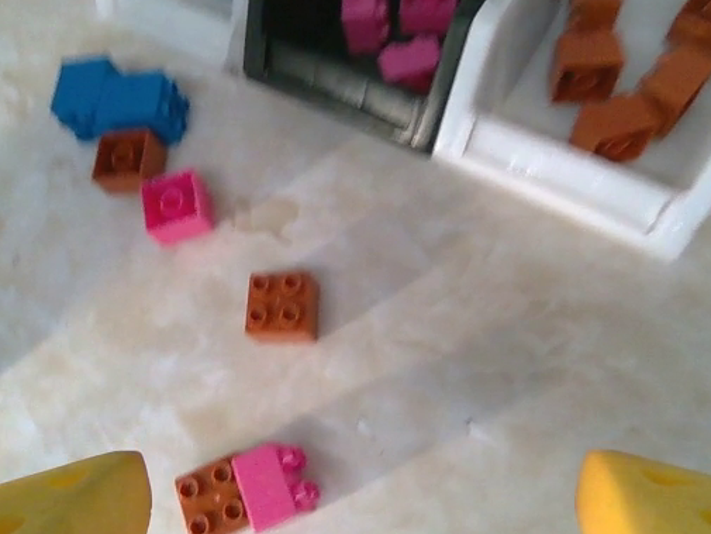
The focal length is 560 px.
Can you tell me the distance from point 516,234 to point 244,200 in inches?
5.97

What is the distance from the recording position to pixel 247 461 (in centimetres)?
23.3

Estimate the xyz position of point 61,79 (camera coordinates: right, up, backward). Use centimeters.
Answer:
(-17.9, 11.4, -33.5)

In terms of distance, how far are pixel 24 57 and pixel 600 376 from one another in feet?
1.401

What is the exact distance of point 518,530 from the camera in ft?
0.766

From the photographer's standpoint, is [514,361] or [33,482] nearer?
[33,482]

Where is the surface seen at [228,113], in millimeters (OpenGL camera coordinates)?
(-79, 95, -344)

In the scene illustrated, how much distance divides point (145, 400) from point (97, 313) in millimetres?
60

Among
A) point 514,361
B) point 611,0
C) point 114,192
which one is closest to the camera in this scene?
point 514,361

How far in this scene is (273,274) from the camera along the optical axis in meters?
0.298

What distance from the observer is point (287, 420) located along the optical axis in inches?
10.55

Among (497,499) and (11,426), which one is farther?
(11,426)

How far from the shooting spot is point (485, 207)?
0.291 meters

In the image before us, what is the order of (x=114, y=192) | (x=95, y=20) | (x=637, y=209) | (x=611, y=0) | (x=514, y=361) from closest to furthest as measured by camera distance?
1. (x=637, y=209)
2. (x=514, y=361)
3. (x=611, y=0)
4. (x=114, y=192)
5. (x=95, y=20)

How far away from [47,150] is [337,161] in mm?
194

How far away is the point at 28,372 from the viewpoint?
0.301 metres

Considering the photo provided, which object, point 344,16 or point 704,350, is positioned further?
point 344,16

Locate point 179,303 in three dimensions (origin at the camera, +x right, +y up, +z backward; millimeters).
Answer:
(-95, -20, -301)

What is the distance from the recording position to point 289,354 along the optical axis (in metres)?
0.280

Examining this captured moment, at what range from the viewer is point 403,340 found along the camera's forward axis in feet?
0.895

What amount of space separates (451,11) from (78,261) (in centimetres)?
25.7

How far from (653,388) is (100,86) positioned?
338 mm

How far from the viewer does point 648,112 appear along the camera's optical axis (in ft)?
0.845
